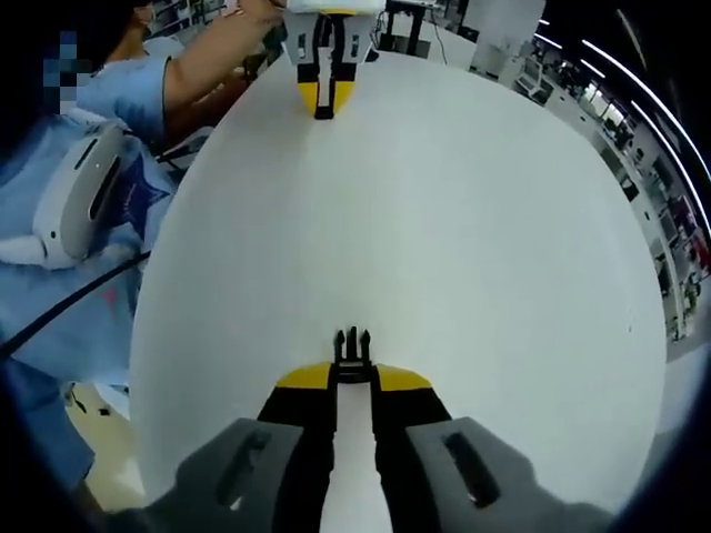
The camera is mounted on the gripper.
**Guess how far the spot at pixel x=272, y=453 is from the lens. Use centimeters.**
4.3

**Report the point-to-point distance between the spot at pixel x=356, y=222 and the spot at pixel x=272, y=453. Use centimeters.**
14.7

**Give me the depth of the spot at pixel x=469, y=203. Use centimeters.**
18.5

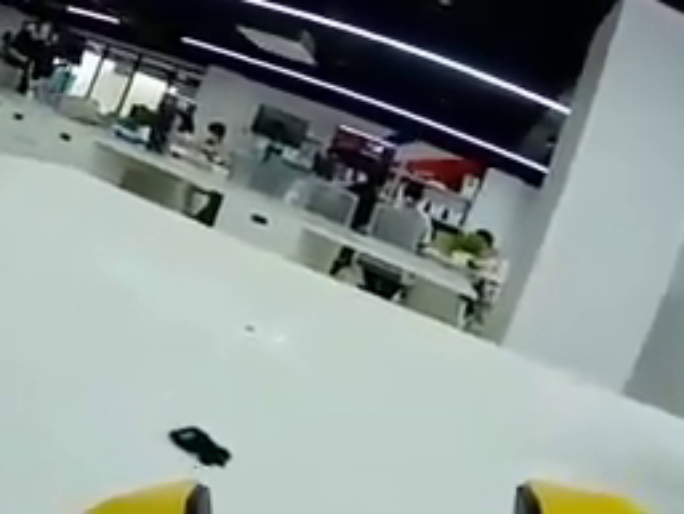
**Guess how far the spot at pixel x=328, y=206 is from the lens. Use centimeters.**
426.9

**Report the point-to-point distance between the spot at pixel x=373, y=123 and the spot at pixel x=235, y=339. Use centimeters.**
392.2

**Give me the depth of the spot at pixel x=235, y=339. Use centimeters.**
47.7

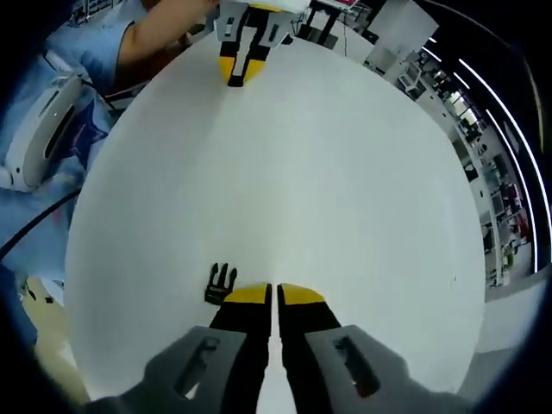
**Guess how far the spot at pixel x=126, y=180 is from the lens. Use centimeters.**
12.6

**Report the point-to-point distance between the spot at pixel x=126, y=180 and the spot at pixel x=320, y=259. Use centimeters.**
19.4

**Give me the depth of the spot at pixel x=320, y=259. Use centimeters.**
15.2

